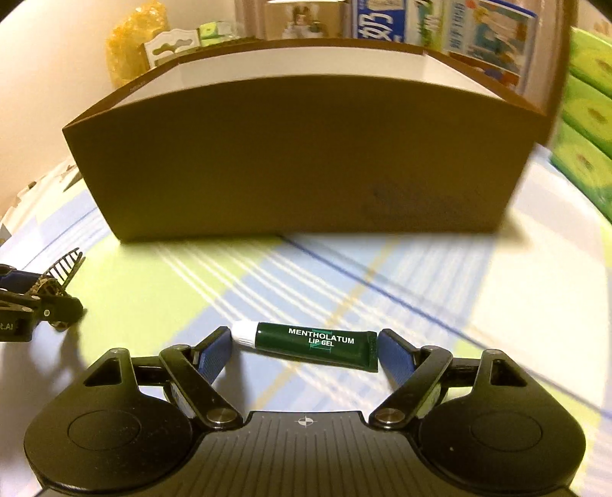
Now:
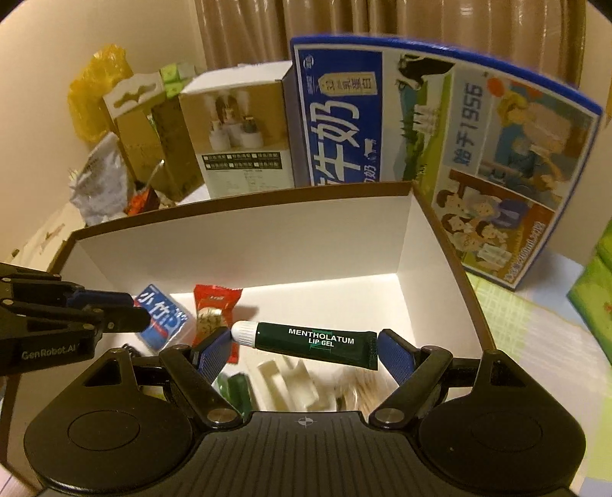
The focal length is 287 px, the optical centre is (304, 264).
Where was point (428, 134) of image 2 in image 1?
[434, 31]
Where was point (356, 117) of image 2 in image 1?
[390, 22]
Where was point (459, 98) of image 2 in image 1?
[451, 10]
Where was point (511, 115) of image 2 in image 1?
[481, 18]
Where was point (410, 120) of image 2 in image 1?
[423, 23]
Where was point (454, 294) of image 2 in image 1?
[456, 77]
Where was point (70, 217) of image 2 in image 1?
hidden
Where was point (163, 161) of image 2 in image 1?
hidden
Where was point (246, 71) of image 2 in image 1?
out of view
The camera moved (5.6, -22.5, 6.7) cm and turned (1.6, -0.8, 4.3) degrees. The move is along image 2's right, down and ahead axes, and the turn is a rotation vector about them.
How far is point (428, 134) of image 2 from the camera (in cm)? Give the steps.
In image 1: (434, 31)
Lens distortion: too large to triangulate
Estimated depth ≈ 21.2 cm
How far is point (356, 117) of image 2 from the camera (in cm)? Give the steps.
In image 1: (390, 22)
Lens distortion: too large to triangulate
Estimated depth ≈ 24.0 cm
